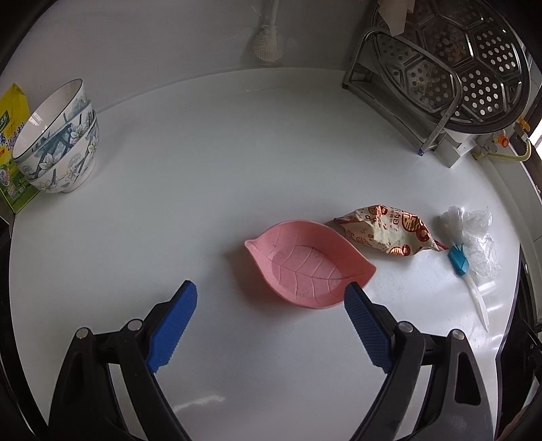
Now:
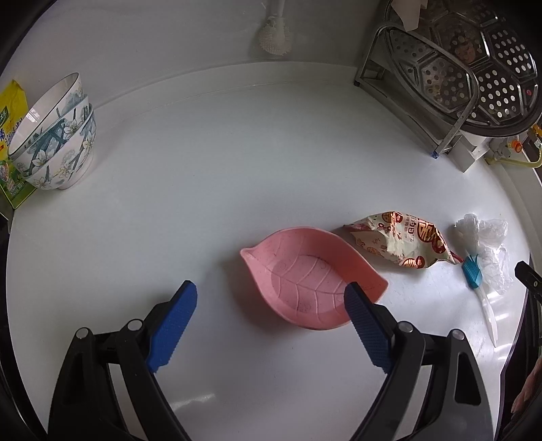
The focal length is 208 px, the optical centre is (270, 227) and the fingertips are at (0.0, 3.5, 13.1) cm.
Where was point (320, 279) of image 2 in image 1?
[315, 266]
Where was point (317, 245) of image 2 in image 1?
[311, 236]
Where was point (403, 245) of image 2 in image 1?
[389, 234]
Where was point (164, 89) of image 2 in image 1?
[163, 95]
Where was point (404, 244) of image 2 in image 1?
[390, 234]
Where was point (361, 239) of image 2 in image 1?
[350, 230]
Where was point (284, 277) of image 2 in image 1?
[283, 265]
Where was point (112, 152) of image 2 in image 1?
[115, 156]
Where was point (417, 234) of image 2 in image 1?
[401, 225]
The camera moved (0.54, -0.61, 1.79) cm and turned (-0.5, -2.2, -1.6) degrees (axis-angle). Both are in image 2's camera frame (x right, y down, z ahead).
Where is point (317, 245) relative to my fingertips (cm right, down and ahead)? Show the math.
Match in image 1: (311, 236)
Lens distortion: small
Without the rotation = (311, 236) rotated by (0.5, 2.2, 1.6) degrees = (319, 236)
Shift in y = 236 − 245 = -9 px, too small to triangulate
Depth ≈ 14.3 cm
Right of the camera = (x − centre x) × depth / focal length = (317 − 270) × 14.3 / 208 = 3.2 cm
Down from the camera = (y − centre y) × depth / focal length = (245 − 227) × 14.3 / 208 = 1.2 cm
Offset = (right, down, depth) − fingertips = (3.2, 1.2, 14.3) − (0.0, 3.5, 13.1) = (3.2, -2.3, 1.2) cm
Is that point where the fingertips would close? no
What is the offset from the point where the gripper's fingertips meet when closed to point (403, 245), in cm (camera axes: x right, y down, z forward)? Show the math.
Match in image 1: (389, 234)
Lens distortion: too large to triangulate
Depth ≈ 14.2 cm
Right of the camera ≈ 10.6 cm
Down from the camera ≈ 1.4 cm
Offset = (right, down, depth) − fingertips = (10.6, 1.4, 14.2) − (0.0, 3.5, 13.1) = (10.6, -2.1, 1.1) cm
Is that point where the fingertips would close? no
